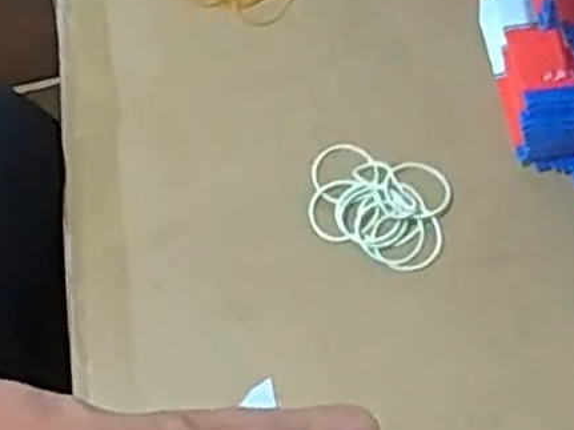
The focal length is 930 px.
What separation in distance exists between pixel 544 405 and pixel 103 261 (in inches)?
8.88

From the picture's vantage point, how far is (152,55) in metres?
0.539

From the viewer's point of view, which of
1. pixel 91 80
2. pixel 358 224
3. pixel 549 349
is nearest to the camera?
pixel 549 349

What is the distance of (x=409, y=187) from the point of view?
0.476 m

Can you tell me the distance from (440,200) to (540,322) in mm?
83

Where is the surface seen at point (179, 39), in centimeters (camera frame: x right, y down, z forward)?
(-6.2, -10.1, 54.6)

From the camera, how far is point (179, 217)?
19.09 inches

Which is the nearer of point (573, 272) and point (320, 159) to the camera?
point (573, 272)

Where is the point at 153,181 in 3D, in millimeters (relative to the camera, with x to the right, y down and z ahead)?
(-70, -17, 498)

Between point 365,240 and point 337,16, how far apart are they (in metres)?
0.150

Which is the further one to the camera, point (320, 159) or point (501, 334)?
point (320, 159)

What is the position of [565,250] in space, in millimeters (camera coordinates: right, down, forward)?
(136, 17, 443)

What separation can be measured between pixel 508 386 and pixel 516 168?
119 mm

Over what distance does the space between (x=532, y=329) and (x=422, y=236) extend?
0.239 ft

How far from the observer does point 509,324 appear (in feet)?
1.429

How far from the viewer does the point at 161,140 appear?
512 millimetres

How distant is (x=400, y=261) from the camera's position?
461 mm

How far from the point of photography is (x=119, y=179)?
497mm

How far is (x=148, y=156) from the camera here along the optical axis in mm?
506

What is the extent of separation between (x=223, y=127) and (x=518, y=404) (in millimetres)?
219

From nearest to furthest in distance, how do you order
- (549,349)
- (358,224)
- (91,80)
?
1. (549,349)
2. (358,224)
3. (91,80)

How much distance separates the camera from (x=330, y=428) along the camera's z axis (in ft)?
0.926

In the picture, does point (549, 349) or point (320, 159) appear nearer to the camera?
point (549, 349)
